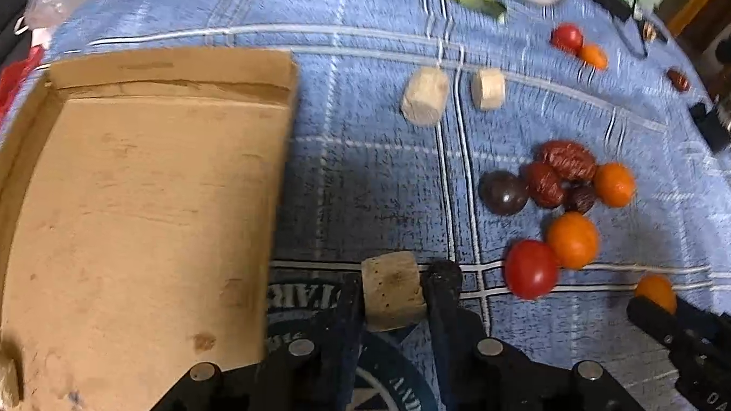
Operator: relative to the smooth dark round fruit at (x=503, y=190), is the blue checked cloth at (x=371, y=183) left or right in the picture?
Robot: left
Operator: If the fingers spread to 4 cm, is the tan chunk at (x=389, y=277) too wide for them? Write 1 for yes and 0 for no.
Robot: 0
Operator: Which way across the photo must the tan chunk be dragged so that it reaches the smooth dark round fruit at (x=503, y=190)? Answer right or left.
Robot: right
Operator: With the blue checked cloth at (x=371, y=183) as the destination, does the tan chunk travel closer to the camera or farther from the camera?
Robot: farther
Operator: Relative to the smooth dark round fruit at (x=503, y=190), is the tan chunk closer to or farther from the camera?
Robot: closer
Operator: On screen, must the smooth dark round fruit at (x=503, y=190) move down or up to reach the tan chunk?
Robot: down
